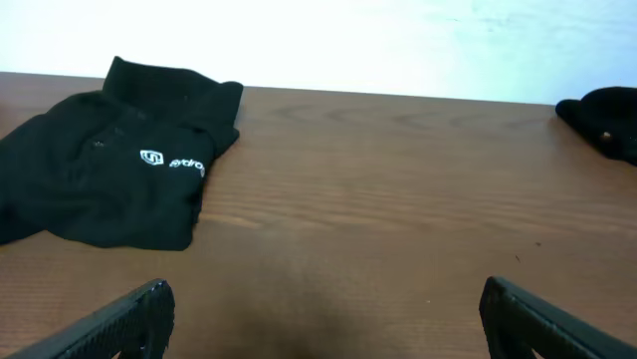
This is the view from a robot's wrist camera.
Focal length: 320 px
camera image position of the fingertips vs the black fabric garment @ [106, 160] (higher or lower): lower
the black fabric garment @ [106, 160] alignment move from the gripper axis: left 22cm / down 5cm
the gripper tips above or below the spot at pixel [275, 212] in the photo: below
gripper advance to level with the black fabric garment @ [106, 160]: 23cm
